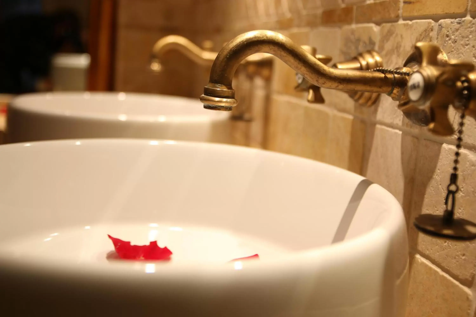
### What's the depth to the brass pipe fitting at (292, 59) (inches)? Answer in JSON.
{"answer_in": 22.2}

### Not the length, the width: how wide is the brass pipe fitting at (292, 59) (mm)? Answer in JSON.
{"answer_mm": 20}

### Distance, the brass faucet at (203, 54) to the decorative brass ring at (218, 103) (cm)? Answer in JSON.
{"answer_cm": 47.7}

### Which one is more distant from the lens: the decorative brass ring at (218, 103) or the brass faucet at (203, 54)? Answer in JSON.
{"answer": "brass faucet"}

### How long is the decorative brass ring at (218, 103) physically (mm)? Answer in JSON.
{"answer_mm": 29}

